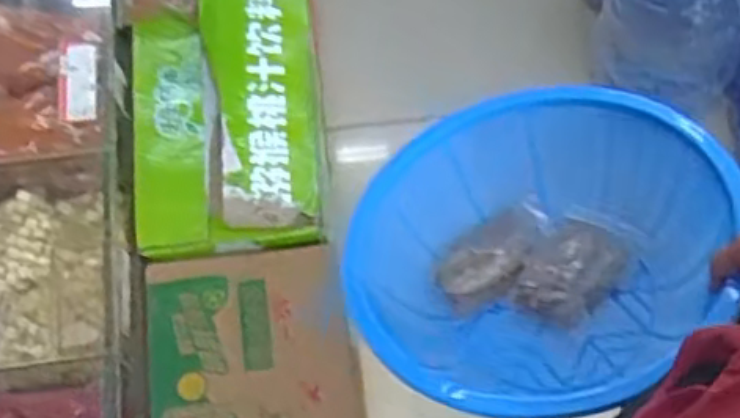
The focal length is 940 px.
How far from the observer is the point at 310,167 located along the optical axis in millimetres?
943

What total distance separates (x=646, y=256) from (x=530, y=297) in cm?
11.7

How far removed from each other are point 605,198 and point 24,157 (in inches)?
21.86

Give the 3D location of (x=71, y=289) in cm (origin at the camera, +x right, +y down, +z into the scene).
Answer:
(-27.8, 7.6, 88.9)

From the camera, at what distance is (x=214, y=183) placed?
36.20 inches

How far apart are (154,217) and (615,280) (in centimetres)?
45.5

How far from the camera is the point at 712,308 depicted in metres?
0.807

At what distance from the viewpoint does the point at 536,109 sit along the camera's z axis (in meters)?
0.889

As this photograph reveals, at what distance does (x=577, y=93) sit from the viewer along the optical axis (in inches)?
34.44

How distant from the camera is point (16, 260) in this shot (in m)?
0.899

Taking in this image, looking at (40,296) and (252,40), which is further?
(252,40)

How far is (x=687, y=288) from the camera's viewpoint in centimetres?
82.6

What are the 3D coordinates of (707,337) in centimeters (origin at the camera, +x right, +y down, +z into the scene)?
(21.7, 8.2, 58.8)

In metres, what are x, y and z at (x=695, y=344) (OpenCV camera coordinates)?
(0.211, 0.088, 0.596)

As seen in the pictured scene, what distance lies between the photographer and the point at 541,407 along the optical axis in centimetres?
71.1

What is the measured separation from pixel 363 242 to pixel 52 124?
0.325 metres

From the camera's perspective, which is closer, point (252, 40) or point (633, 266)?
point (633, 266)

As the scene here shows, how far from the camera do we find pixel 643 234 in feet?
2.874

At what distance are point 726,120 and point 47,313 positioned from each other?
111.5cm

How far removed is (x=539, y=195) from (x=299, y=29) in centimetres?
30.9

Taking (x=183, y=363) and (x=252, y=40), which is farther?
(x=252, y=40)
